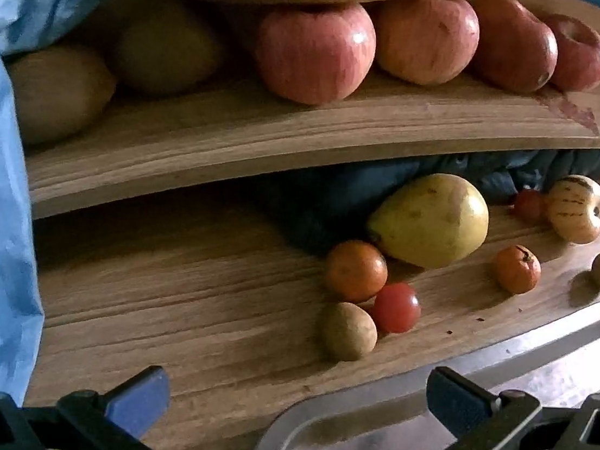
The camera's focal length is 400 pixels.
Input: Any idea how wide the brown kiwi-like fruit is? Report lengths in inches.
Output: 1.1 inches
Input: What's the camera's distance to the striped pale melon? Report lengths in inches.
Output: 8.7 inches
Input: Estimate how far from the lens the metal tray is. Report lengths in inches.
Output: 7.8 inches
Input: For this image, determine the depth of the yellow-green pear. Report lengths in inches.
Output: 7.5 inches
Input: How far from the camera would you say the mandarin is? Report lengths in inches.
Output: 8.2 inches
